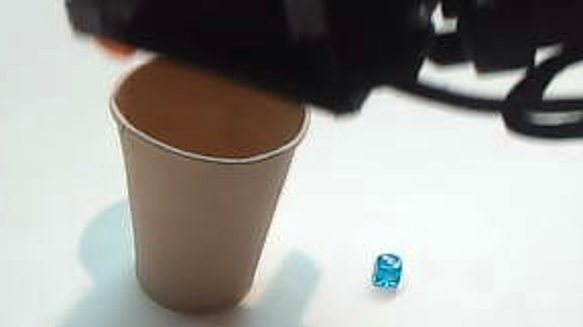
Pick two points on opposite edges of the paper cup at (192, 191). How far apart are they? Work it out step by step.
Actual size ≈ 5.9 cm
Endpoints: (126, 168), (270, 218)
Apparent size = √((270 − 126)² + (218 − 168)²) = 152 px
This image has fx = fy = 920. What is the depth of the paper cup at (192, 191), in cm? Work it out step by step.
Distance from the camera = focal length × actual size / apparent size = 920 × 5.9 / 152 = 35.7 cm
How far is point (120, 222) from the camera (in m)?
0.43
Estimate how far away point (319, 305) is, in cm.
41.0
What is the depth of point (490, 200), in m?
0.49
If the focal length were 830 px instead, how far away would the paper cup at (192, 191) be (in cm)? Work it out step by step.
Distance from the camera = focal length × actual size / apparent size = 830 × 5.9 / 152 = 32.2 cm
